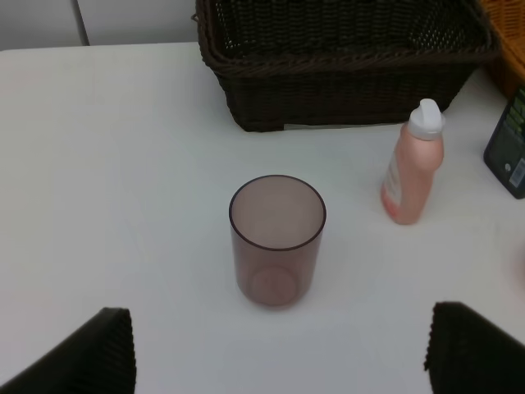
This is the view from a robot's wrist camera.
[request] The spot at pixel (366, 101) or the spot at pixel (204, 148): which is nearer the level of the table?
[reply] It's the spot at pixel (204, 148).
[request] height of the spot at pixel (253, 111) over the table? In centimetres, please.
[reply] It's 3.5 cm up.
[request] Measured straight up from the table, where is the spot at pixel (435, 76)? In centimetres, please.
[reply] Its height is 7.4 cm.
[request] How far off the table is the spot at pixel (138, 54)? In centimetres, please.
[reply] Its height is 0.0 cm.
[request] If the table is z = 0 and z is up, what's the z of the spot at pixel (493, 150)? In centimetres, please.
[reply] It's 2.2 cm up.
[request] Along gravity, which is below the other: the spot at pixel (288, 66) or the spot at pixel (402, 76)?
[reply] It's the spot at pixel (402, 76).
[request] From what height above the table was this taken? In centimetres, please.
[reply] It's 37.4 cm up.
